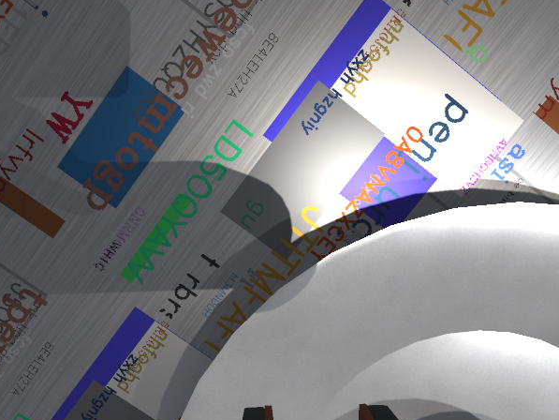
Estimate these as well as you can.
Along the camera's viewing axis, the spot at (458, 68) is 0.18 m out.
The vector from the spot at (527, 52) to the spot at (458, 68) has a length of 0.03 m.
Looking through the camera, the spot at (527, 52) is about 0.18 m away.
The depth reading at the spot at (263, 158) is 0.17 m.
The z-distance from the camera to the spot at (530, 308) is 0.19 m.
